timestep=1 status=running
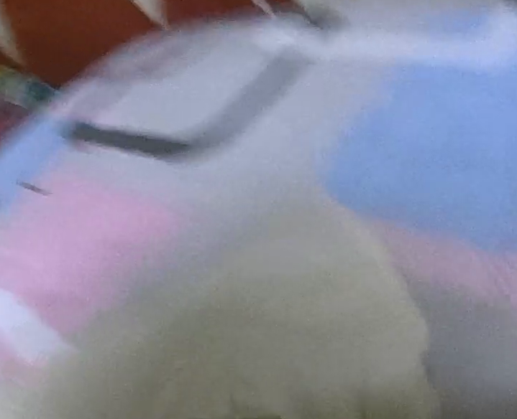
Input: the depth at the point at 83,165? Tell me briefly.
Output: It's roughly 0.423 m from the lens.
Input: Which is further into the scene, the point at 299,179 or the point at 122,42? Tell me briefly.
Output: The point at 122,42 is more distant.
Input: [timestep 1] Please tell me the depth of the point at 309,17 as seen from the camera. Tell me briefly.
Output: The camera is 0.496 m from the point at 309,17.
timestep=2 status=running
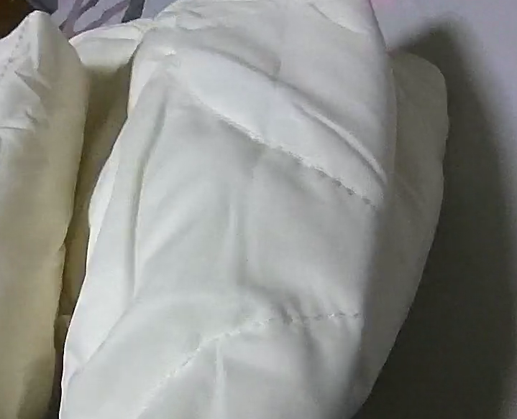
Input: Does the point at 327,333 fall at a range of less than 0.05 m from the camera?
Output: no
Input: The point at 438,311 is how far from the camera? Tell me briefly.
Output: The camera is 0.134 m from the point at 438,311.
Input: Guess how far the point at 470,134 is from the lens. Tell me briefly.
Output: The point at 470,134 sits about 0.156 m away.
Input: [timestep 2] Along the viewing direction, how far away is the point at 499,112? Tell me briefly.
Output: I'd estimate 0.154 m.
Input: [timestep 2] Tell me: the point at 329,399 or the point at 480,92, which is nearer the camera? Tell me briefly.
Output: The point at 329,399, I think.
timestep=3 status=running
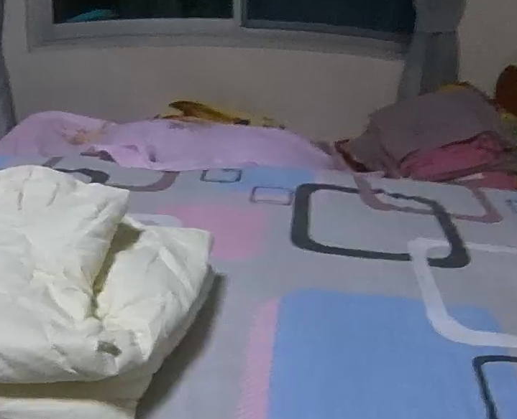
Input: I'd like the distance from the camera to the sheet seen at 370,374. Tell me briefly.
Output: Depth: 0.458 m.
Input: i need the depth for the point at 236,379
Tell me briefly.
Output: Around 0.435 m.
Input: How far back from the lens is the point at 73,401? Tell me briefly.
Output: About 0.342 m.
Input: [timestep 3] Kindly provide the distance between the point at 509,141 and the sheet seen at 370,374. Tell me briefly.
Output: Roughly 1.483 m.
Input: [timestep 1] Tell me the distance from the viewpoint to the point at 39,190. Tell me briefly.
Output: Approximately 0.423 m.
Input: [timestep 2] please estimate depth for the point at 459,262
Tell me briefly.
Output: Somewhere near 0.138 m.
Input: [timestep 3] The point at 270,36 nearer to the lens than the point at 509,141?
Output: no
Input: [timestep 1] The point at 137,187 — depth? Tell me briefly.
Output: It's 0.355 m away.
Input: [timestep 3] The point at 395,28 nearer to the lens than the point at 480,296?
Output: no
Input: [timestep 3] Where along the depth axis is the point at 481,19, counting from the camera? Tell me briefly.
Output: 2.127 m.
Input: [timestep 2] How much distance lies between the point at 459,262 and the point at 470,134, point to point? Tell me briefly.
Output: They're about 0.043 m apart.
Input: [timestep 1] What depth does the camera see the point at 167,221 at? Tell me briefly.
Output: Close to 0.306 m.
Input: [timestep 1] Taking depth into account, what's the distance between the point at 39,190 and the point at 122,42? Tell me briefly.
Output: It's about 0.785 m.
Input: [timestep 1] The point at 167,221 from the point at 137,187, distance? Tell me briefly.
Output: Estimated: 0.061 m.
